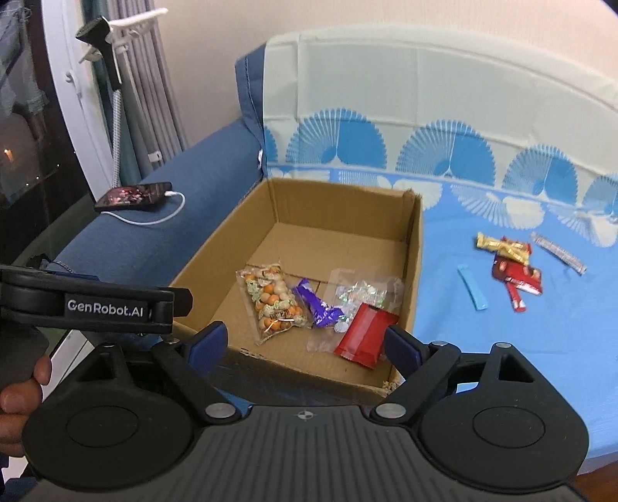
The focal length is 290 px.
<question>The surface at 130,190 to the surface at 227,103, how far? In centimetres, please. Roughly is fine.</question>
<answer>About 64 centimetres.</answer>
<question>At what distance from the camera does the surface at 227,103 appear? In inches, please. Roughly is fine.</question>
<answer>The depth is 36 inches.</answer>
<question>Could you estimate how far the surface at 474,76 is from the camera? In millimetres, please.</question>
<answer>Roughly 509 millimetres from the viewpoint.</answer>
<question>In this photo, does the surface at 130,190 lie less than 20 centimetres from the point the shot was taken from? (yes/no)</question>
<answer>No</answer>
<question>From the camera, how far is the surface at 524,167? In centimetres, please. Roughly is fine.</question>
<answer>The surface at 524,167 sits about 57 centimetres away.</answer>
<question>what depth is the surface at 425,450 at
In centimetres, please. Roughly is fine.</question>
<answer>About 4 centimetres from the camera.</answer>
